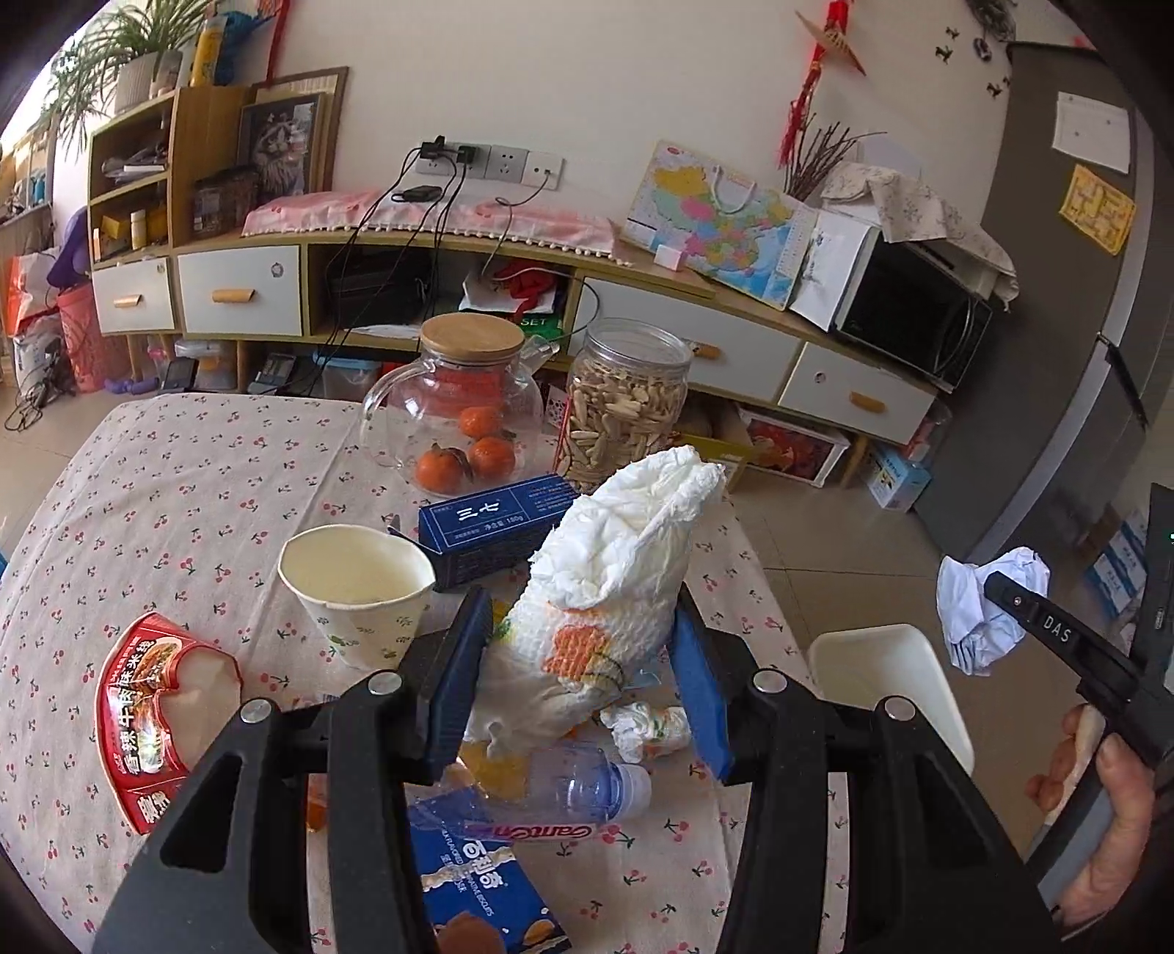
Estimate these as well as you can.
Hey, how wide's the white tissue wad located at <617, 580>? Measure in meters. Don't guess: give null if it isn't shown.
0.038 m
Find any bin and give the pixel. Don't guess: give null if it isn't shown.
<881, 661>
